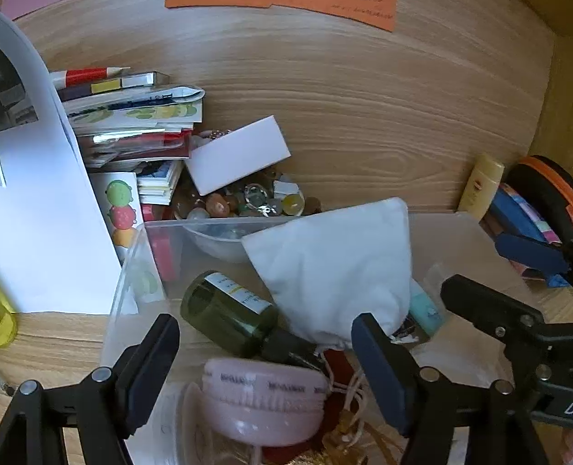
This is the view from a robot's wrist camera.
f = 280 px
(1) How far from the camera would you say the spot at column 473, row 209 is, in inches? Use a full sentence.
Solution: The photo places the spot at column 473, row 209 at a depth of 12.6 inches.
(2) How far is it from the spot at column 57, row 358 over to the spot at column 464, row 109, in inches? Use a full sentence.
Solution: The Euclidean distance from the spot at column 57, row 358 to the spot at column 464, row 109 measures 18.6 inches.
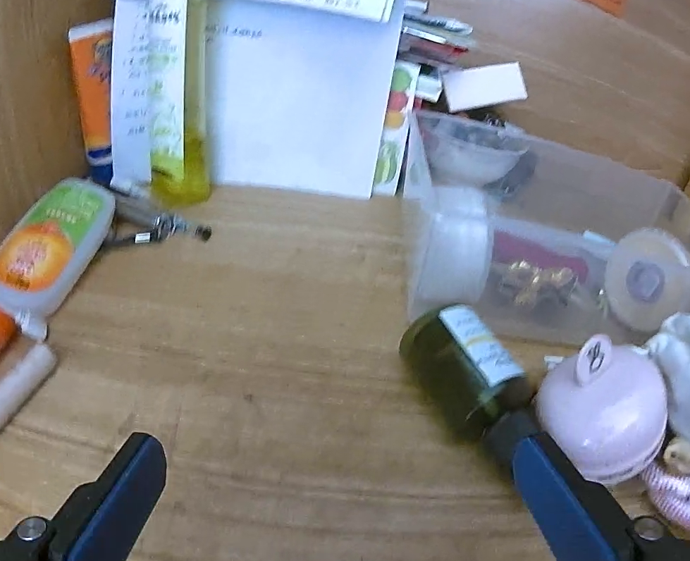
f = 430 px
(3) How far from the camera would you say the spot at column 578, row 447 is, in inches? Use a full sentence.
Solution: The photo places the spot at column 578, row 447 at a depth of 5.6 inches.
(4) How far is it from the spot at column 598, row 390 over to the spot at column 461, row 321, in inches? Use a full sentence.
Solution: The Euclidean distance from the spot at column 598, row 390 to the spot at column 461, row 321 measures 2.6 inches.
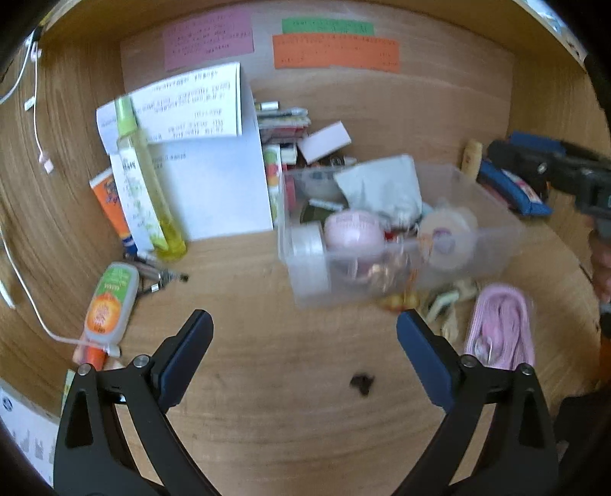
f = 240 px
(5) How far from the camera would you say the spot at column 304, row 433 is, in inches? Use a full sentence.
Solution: The photo places the spot at column 304, row 433 at a depth of 5.0 inches.
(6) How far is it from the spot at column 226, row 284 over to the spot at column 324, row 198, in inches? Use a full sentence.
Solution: The Euclidean distance from the spot at column 226, row 284 to the spot at column 324, row 198 measures 6.5 inches.
